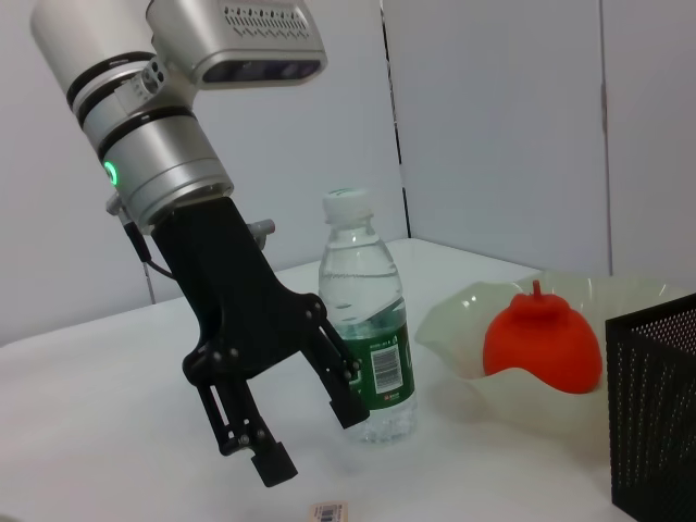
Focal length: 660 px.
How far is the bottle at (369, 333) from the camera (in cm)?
46.3
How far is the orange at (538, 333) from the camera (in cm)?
47.8
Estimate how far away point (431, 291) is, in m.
0.775
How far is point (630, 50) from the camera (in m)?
0.602
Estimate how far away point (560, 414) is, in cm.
42.4
